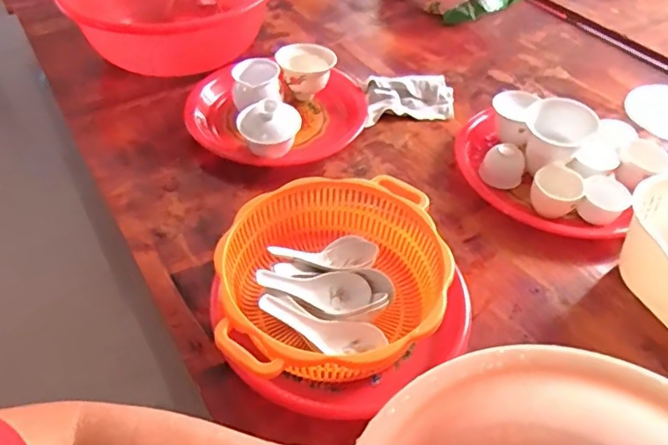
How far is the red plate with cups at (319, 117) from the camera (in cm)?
79.0
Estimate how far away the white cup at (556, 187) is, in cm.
65.5
